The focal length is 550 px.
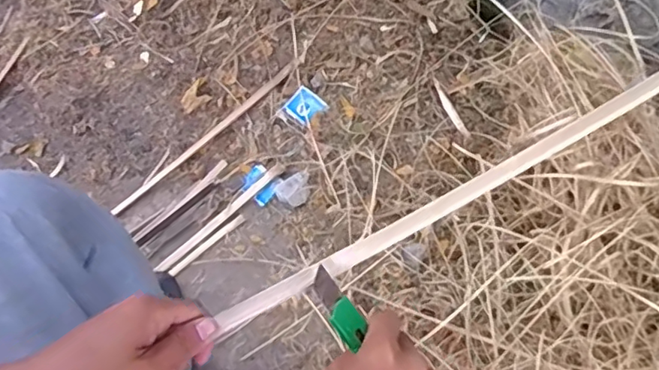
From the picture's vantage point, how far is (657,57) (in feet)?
3.12

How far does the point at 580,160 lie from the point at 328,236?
408 millimetres

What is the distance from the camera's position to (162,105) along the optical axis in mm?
1058

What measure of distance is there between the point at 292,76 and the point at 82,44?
44.4 cm

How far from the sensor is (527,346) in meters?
0.79

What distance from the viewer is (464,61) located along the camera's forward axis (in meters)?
1.02

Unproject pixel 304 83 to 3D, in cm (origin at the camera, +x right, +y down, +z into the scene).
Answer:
(-4.7, -19.1, 103.3)

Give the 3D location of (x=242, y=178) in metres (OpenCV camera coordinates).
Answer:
(-0.156, -0.011, 0.990)

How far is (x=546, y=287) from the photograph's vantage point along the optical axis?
751 millimetres

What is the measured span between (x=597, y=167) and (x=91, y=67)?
0.94 metres

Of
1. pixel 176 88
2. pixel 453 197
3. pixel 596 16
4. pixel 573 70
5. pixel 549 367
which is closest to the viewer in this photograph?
pixel 453 197

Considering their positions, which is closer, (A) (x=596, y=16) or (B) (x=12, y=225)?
(B) (x=12, y=225)

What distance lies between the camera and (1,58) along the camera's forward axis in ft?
3.71

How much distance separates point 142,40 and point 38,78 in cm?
22.2

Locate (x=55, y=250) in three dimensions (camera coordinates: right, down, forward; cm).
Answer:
(-23.0, 5.5, 45.9)

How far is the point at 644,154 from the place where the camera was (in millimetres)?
810

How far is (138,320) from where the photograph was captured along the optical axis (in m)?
0.38

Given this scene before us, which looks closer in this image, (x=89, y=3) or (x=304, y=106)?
(x=304, y=106)

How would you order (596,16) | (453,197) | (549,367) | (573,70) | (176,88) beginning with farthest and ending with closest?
1. (176,88)
2. (596,16)
3. (573,70)
4. (549,367)
5. (453,197)

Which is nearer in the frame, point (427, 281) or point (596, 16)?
point (427, 281)

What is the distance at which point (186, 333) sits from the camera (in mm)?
397

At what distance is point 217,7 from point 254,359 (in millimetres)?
684

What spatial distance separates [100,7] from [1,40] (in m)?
0.22
